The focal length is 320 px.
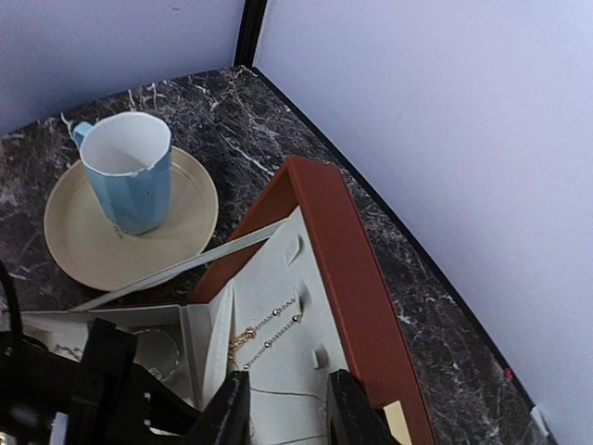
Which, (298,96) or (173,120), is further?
(298,96)

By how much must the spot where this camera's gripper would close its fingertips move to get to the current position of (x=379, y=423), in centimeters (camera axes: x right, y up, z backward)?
(2.1, 0.5, 3.1)

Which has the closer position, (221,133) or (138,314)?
(138,314)

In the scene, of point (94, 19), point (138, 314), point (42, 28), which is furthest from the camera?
point (94, 19)

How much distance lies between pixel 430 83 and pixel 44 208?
49.2cm

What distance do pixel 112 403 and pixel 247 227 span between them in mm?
115

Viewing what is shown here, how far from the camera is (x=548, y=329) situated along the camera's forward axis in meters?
0.298

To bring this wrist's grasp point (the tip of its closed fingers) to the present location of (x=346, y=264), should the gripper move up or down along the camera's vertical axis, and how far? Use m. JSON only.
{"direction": "up", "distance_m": 0.037}

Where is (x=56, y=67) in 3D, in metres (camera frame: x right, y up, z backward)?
(-0.369, 0.249, -0.373)

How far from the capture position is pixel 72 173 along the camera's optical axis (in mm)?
314

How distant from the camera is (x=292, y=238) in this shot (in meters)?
0.156

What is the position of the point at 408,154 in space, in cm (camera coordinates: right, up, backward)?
(16.2, 9.2, -40.1)

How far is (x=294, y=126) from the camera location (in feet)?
1.604

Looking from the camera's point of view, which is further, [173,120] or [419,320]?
[173,120]

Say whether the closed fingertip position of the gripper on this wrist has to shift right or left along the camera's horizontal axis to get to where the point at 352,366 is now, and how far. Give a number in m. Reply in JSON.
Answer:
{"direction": "right", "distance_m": 0.020}

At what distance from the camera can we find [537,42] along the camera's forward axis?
0.688ft

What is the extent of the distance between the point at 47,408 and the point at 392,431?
0.152 meters

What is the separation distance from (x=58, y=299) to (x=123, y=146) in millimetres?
172

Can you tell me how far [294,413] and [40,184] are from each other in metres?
0.397

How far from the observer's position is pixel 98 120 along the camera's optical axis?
0.400 metres

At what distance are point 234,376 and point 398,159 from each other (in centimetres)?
39.5

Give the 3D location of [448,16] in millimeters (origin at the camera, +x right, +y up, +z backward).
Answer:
(182, 232, -273)

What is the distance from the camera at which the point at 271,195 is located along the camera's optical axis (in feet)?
0.472

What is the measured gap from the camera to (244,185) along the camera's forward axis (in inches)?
15.75

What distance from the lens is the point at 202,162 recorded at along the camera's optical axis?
0.405 metres

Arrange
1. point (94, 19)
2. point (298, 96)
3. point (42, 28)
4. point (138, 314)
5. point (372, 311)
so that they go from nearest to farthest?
1. point (372, 311)
2. point (138, 314)
3. point (42, 28)
4. point (94, 19)
5. point (298, 96)

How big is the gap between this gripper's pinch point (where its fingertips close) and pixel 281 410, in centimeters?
6.9
